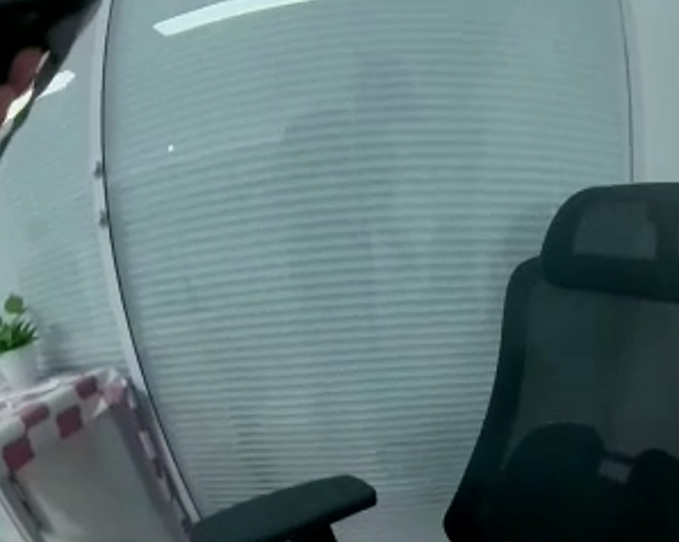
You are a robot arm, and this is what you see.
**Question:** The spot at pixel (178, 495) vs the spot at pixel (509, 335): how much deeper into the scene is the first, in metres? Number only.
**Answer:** 0.253

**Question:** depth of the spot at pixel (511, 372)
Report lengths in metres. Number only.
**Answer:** 0.530

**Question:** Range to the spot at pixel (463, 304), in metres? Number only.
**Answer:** 0.673

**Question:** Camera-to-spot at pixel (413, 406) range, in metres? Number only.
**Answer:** 0.708

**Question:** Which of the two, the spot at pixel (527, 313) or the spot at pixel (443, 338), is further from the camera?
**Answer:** spot at pixel (443, 338)

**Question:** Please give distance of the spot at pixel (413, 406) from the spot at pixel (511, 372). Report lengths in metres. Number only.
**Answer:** 0.261

